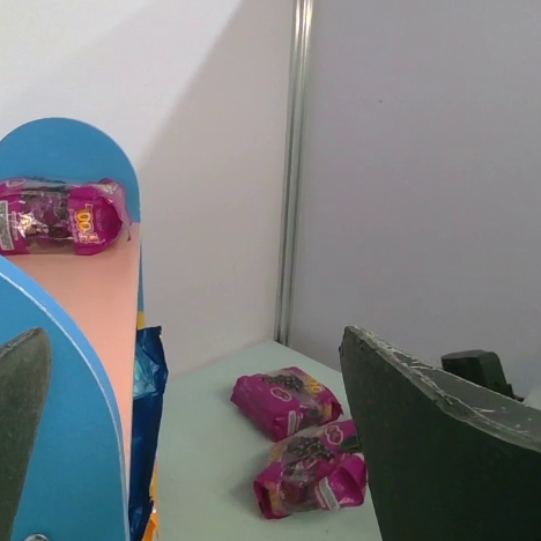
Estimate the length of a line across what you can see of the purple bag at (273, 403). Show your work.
Actual size ≈ 15.9 cm
Edges: (244, 414), (323, 386)
Size in the image = √((323 − 244)² + (414 − 386)²) = 84 px
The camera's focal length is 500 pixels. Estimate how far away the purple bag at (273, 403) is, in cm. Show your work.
Depth = focal length × actual size / size in the image = 500 × 15.9 / 84 = 94.6 cm
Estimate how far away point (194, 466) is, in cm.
80.9
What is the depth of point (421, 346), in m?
0.967
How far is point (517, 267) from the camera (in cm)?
80.3
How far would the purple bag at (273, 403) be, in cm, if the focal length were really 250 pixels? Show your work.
Depth = focal length × actual size / size in the image = 250 × 15.9 / 84 = 47.3 cm
